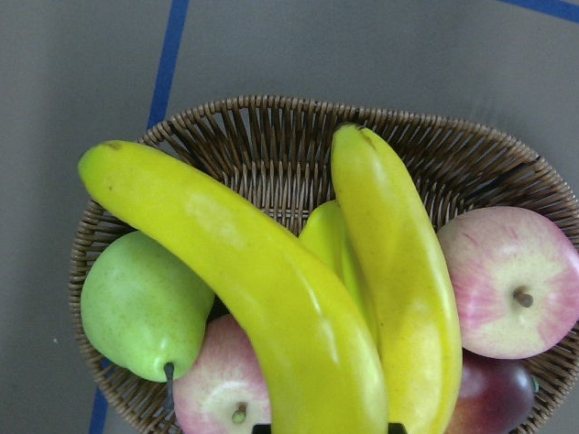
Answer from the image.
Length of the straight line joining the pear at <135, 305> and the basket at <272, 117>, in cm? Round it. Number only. 13
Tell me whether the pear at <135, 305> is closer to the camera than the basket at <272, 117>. Yes
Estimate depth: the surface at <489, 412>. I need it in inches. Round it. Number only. 10
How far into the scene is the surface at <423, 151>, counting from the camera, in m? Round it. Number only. 0.26
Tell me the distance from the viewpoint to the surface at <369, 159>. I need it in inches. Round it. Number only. 8
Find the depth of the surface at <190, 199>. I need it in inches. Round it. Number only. 6
